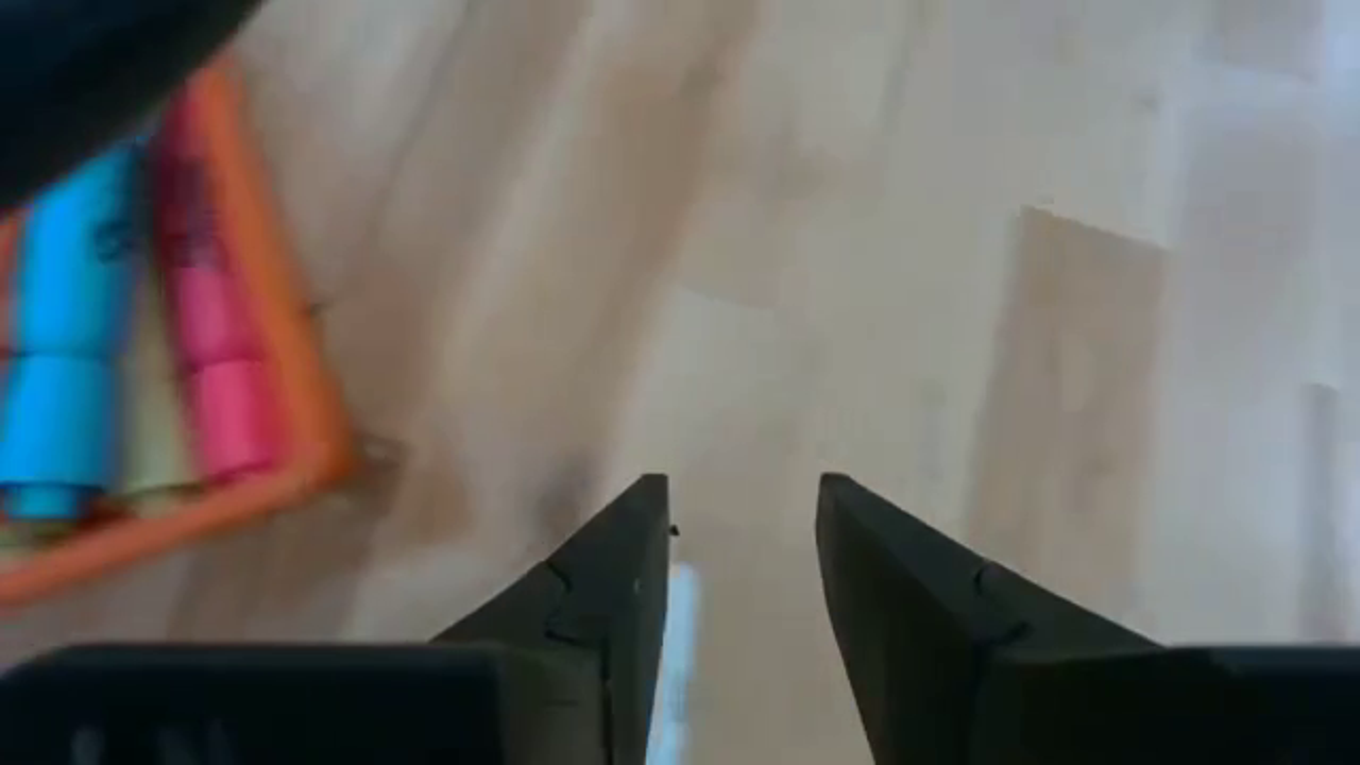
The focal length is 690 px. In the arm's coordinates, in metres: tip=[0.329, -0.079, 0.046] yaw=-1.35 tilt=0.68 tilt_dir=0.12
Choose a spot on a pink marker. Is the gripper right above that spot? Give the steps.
Pink marker: pixel (234, 406)
Where the gripper would land: (709, 546)
Gap right in the picture ~ -0.101 m
Gap up in the picture ~ 0.025 m
Picture right, in the arm's axes = (cos(yaw), sin(yaw)) = (cos(-1.35), sin(-1.35)) = (0.219, -0.976)
Picture up, in the arm's axes = (-sin(yaw), cos(yaw)) = (0.976, 0.219)
Move = gap right * picture right + gap up * picture up = -0.101 * (0.219, -0.976) + 0.025 * (0.976, 0.219) = (0.002, 0.104) m
Goal = tip + move = (0.329, -0.079) + (0.002, 0.104) = (0.331, 0.025) m
Length of the move = sqrt(0.002**2 + 0.104**2) = 0.104 m
Lined up (within 0.02 m)? 0.104 >= 0.02, so no
